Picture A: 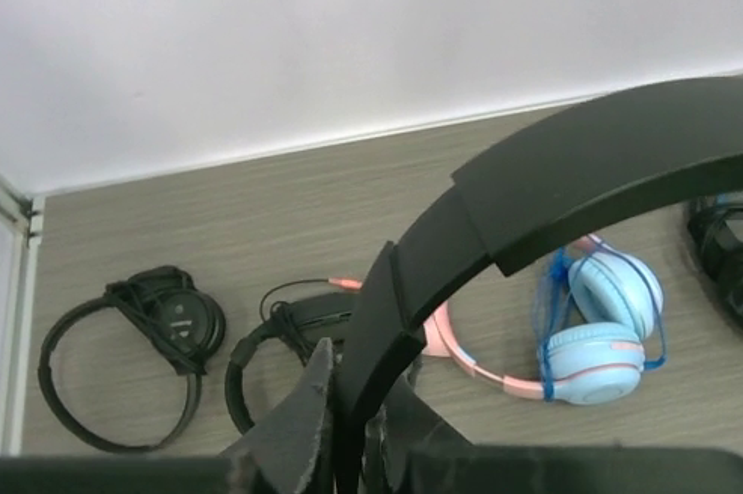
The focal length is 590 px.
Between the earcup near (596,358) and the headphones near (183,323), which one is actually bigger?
The headphones.

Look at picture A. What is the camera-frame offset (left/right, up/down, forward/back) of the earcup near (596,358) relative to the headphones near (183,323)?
36.0cm to the right, 2.6cm down, 5.9cm back.

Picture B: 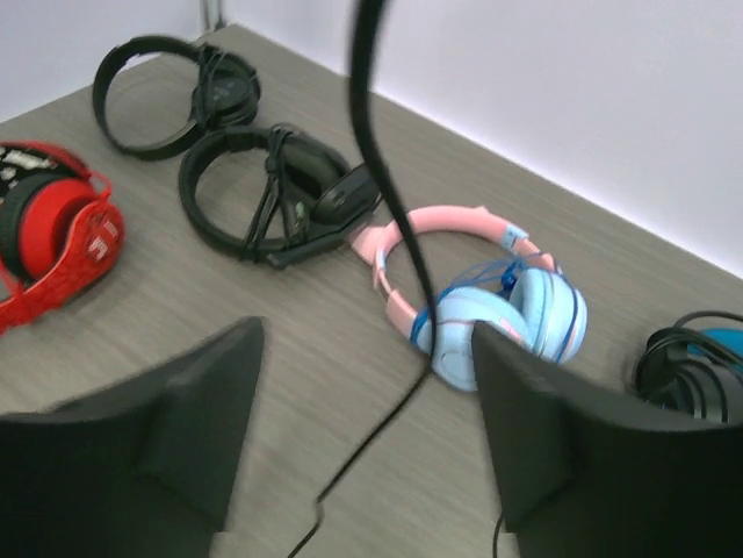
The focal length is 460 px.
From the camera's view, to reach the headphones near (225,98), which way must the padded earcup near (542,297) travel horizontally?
Left.

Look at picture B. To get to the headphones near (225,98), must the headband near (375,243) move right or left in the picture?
Left.

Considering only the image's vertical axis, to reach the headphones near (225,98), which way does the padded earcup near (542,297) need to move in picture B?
Up.

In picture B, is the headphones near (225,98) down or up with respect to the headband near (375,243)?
Up.

